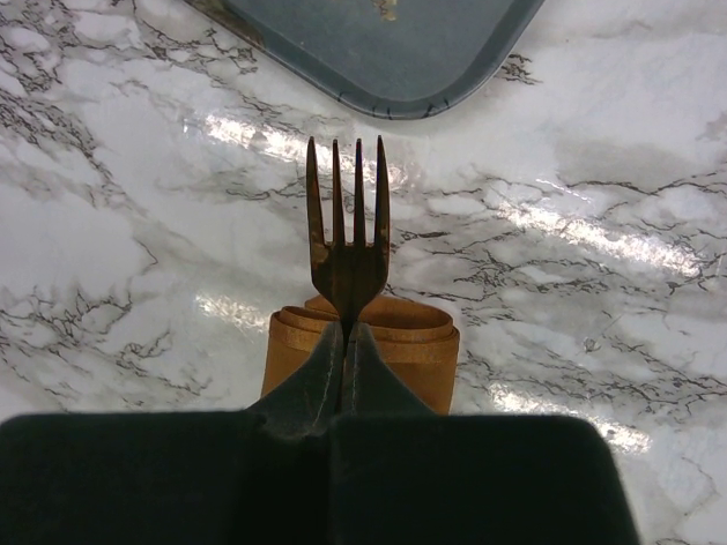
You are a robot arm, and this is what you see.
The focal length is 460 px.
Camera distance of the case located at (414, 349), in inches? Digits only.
7.2
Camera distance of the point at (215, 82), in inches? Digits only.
8.2
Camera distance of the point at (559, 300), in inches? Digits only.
7.9
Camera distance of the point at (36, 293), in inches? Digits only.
9.3
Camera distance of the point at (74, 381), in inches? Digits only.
9.4
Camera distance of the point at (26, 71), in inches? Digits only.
8.7
